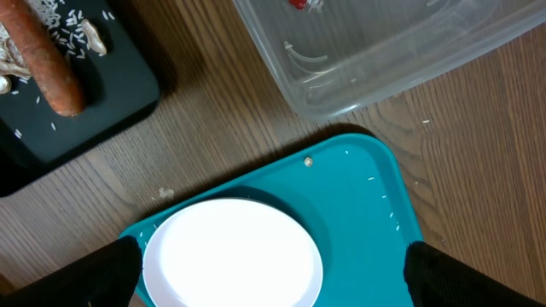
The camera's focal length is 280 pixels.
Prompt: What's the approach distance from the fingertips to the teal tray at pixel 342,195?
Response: 166mm

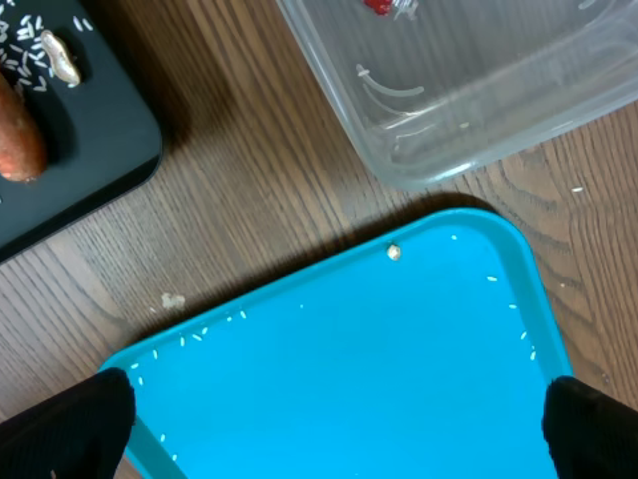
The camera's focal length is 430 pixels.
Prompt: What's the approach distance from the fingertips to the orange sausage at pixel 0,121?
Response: 149mm

